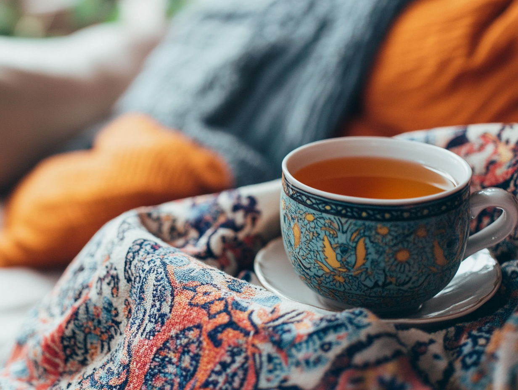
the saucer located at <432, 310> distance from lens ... 0.343 m
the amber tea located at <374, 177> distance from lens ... 0.385 m
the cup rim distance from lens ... 0.309 m
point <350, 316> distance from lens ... 0.299 m
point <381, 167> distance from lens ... 0.387 m
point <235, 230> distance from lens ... 0.413 m
